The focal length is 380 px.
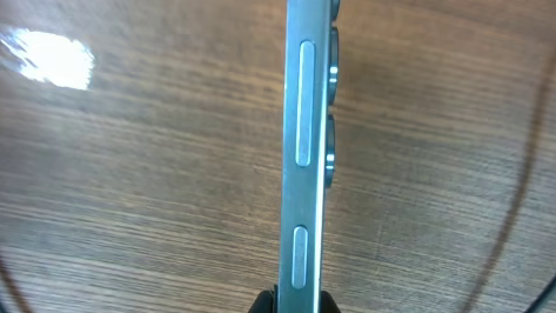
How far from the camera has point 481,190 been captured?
166mm

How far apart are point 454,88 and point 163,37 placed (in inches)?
4.80

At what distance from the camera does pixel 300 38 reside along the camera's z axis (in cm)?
8.0

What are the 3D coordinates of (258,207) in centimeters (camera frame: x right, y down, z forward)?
(-0.8, 2.2, 16.6)

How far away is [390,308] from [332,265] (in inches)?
1.42

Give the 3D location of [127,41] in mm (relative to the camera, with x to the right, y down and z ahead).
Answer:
(-60, -46, 156)

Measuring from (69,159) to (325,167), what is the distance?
0.127 meters

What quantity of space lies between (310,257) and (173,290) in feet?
0.373

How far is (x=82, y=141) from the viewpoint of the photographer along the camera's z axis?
0.161m

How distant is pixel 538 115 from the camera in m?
0.161

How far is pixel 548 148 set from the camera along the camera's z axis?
0.536ft

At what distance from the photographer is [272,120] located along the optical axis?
161 millimetres

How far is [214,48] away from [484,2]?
0.370 feet

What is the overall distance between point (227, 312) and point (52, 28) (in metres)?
0.139

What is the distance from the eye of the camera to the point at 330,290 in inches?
6.77

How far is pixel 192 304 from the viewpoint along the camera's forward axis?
172 mm

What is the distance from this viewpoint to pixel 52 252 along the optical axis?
168mm

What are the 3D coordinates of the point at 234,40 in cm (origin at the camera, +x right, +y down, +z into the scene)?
(-1.7, -4.7, 15.6)
